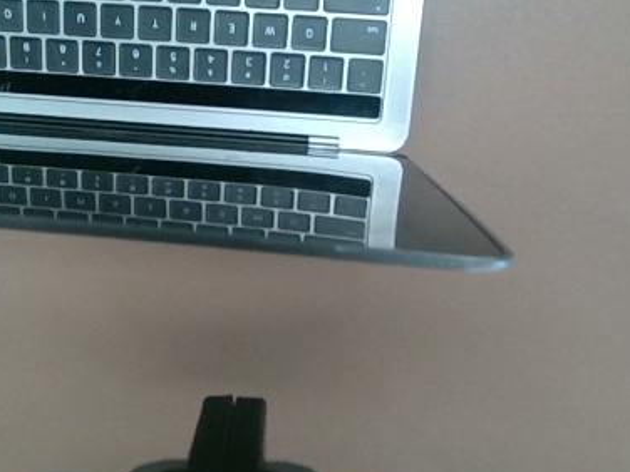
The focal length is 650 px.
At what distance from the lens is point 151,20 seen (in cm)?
30.5

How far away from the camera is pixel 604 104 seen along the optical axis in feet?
1.047

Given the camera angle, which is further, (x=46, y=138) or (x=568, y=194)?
(x=568, y=194)

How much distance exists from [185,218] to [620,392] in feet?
0.918

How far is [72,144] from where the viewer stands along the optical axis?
0.281 m

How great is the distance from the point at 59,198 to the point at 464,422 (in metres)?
0.261

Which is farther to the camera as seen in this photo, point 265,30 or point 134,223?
point 265,30

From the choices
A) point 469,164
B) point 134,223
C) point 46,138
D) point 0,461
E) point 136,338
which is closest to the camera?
point 134,223

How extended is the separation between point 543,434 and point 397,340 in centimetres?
9.8

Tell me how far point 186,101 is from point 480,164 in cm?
15.0

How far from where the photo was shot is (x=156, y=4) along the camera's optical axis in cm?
30.4

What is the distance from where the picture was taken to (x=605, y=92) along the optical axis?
1.042 ft

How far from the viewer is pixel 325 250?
0.552 feet

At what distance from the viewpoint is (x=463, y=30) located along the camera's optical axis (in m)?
0.311

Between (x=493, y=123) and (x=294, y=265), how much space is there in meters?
0.124

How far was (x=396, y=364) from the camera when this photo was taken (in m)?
0.359

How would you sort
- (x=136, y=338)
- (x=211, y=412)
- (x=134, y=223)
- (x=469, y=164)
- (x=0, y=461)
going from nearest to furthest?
(x=211, y=412) < (x=134, y=223) < (x=469, y=164) < (x=136, y=338) < (x=0, y=461)

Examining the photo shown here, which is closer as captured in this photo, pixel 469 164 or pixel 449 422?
pixel 469 164

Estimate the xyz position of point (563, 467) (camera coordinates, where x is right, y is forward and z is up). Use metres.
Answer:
(0.138, 0.374, -0.129)

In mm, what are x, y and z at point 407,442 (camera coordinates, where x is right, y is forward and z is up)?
(52, 372, -116)

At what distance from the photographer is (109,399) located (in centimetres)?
36.9

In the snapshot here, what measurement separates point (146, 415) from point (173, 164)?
0.180 meters

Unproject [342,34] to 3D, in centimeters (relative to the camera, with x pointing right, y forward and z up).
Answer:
(1.3, 30.4, 9.6)
